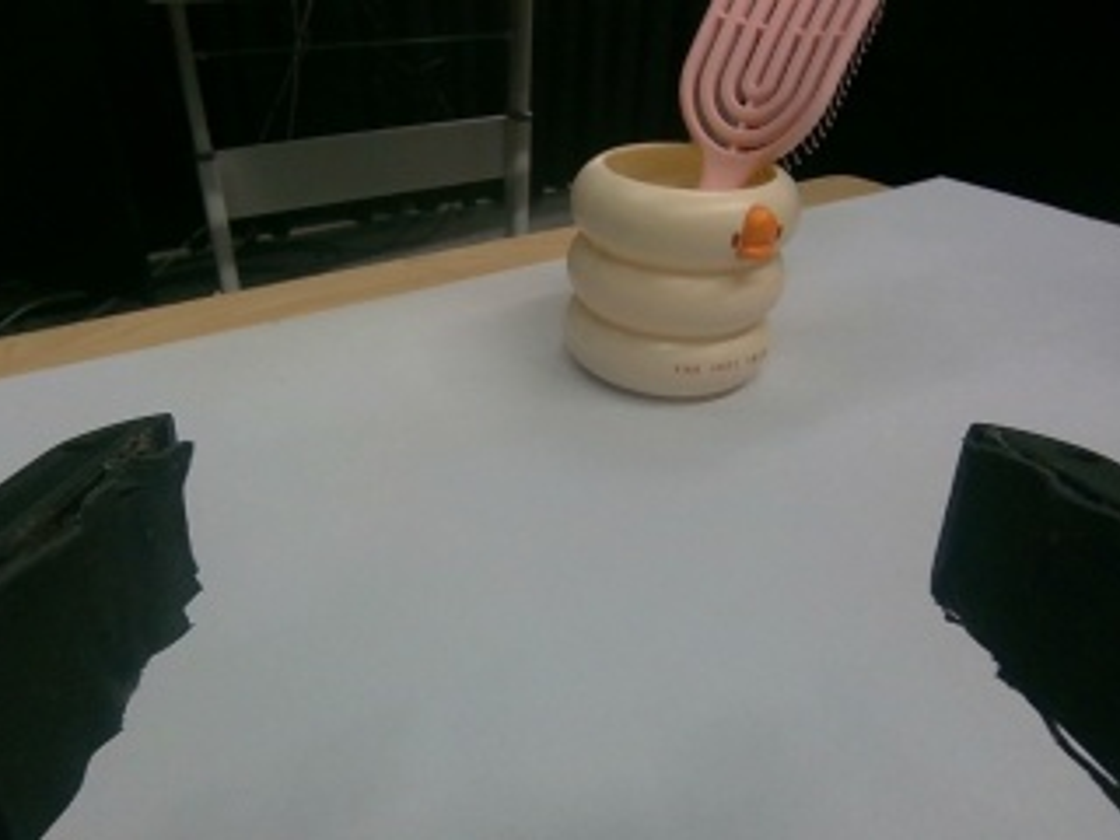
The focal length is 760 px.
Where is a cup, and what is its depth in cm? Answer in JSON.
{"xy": [680, 271], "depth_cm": 32.6}
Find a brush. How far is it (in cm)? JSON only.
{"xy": [771, 71], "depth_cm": 33.2}
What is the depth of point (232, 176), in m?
1.663
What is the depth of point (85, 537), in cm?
6.9
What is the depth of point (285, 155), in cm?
168.5
